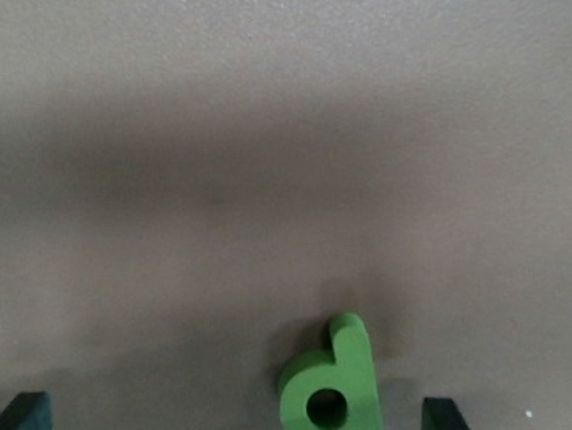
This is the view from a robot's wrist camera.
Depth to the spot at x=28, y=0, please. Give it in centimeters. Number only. 13.6
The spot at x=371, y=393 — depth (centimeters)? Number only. 15.6
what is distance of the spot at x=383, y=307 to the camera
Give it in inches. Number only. 6.2
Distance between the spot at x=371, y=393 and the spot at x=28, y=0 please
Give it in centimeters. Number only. 12.2
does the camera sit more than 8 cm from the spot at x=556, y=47 yes
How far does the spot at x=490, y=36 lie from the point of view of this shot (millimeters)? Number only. 139
